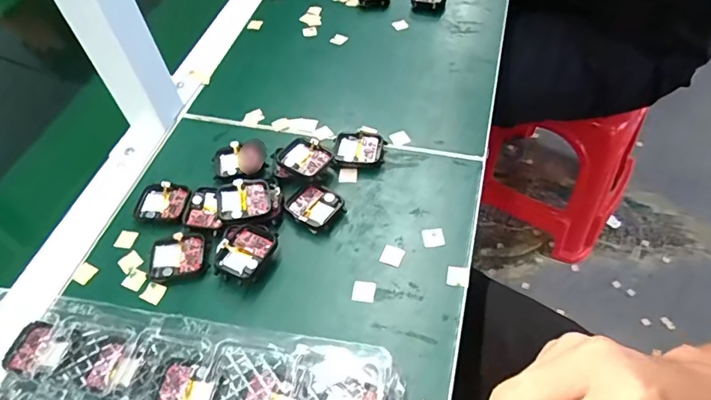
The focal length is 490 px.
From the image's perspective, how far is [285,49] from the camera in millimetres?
555

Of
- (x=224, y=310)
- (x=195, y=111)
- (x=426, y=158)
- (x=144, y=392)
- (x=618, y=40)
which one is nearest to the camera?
(x=144, y=392)

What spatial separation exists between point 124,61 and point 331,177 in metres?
0.198

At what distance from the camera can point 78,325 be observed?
1.081 ft

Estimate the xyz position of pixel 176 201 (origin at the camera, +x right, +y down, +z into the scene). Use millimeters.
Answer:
(-152, 1, 413)

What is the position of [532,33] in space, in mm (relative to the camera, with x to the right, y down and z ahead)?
(316, -297, 869)

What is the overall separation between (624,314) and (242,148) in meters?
1.029

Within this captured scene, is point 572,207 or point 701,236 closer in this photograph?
point 572,207

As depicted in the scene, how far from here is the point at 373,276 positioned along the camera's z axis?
365mm

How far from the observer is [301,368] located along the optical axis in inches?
12.10

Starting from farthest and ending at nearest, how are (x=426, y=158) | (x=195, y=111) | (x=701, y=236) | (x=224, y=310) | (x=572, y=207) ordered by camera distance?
(x=701, y=236)
(x=572, y=207)
(x=195, y=111)
(x=426, y=158)
(x=224, y=310)

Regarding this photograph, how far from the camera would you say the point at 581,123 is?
3.116ft

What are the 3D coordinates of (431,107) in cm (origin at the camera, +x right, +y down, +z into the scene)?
(7.4, -9.0, 47.6)

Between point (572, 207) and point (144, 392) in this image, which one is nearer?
point (144, 392)

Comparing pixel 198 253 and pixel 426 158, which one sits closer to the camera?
pixel 198 253

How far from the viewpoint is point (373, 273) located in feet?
1.203

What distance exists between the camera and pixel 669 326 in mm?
1064

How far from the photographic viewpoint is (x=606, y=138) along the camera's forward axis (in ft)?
3.187

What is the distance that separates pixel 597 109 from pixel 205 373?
872 millimetres

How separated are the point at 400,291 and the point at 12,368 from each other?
0.266 meters

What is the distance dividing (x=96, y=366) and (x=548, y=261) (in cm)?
109.3

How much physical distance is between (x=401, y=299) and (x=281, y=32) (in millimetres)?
367

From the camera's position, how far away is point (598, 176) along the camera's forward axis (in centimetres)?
106.0
